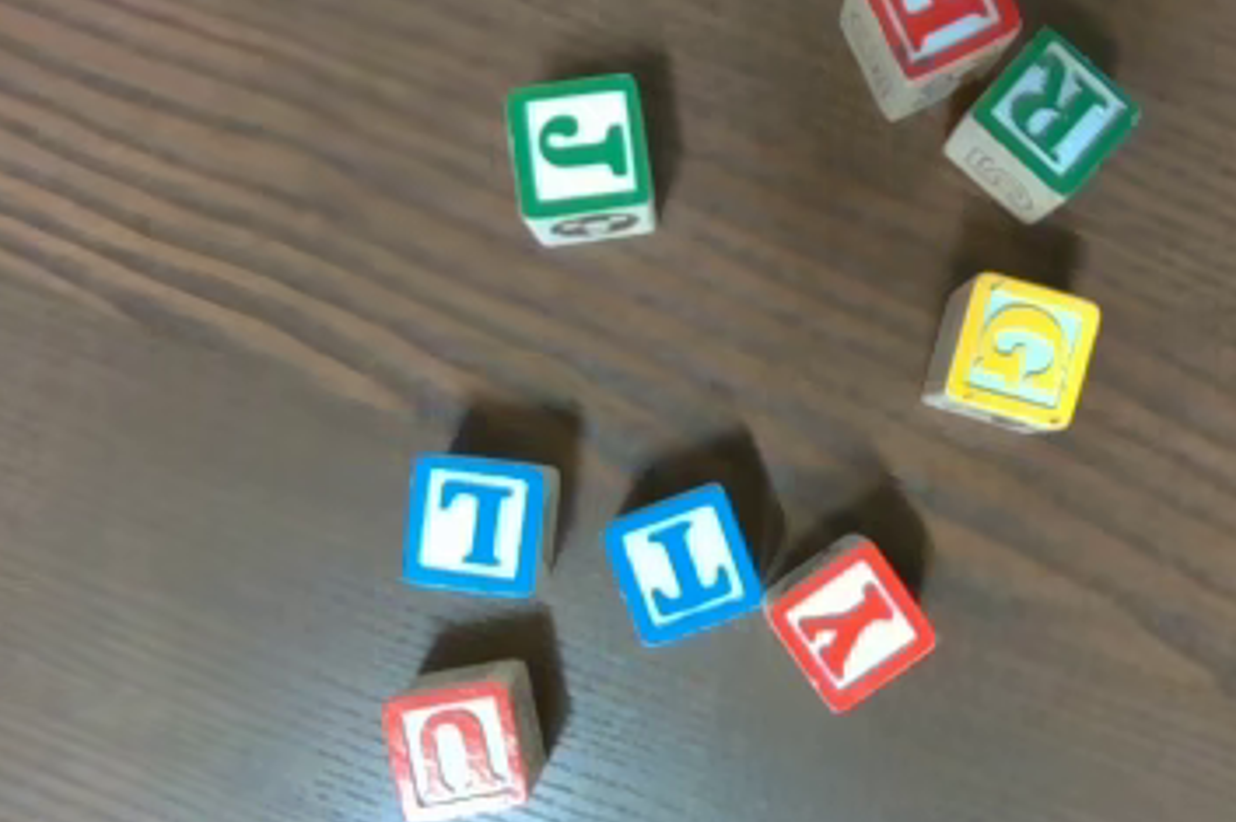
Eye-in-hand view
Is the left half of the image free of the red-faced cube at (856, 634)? yes
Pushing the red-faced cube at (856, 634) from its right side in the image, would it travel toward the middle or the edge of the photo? the middle
